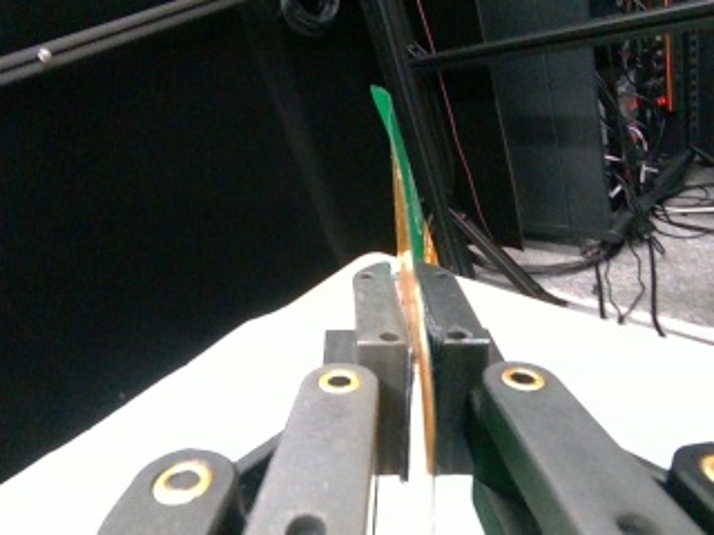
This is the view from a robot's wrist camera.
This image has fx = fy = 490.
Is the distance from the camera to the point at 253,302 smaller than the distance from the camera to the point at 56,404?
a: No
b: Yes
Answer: a
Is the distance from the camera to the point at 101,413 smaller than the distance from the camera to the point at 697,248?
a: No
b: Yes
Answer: b
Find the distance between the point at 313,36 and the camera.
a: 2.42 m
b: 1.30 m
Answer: b
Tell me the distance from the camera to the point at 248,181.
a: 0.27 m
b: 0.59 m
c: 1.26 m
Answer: c
